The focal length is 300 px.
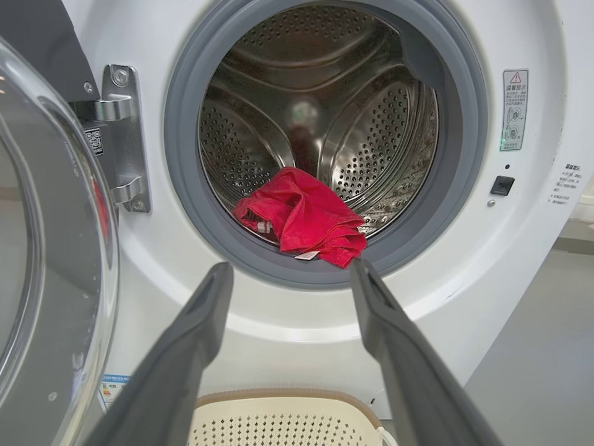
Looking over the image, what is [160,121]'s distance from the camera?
257mm

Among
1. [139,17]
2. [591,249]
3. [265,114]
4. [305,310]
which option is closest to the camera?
[139,17]

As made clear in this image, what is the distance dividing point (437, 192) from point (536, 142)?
107 millimetres

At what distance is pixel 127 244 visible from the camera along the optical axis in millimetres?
294

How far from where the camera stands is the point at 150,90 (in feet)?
0.798

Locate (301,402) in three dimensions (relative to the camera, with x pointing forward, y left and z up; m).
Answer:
(0.408, -0.007, -0.244)

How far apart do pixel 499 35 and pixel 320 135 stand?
1.088ft

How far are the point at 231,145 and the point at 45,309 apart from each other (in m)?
0.401

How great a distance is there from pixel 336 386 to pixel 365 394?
51 millimetres

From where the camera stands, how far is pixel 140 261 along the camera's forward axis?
0.303 metres

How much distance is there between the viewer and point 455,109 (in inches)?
11.11

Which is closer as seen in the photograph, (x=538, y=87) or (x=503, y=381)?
(x=538, y=87)

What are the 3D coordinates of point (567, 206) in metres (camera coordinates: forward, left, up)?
(0.317, -0.299, 0.018)

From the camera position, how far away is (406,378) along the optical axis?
2.56 inches

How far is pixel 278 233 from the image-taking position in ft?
1.272

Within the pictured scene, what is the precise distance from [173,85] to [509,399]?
2.497ft

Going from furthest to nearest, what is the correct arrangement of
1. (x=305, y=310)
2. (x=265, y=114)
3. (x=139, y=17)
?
1. (x=265, y=114)
2. (x=305, y=310)
3. (x=139, y=17)

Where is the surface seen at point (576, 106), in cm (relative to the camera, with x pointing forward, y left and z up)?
(26.5, -26.4, 10.9)

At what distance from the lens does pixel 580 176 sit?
0.299 m

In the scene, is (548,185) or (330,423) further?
(330,423)

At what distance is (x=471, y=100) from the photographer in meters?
0.269

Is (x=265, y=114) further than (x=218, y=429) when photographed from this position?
Yes

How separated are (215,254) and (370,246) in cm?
19.1
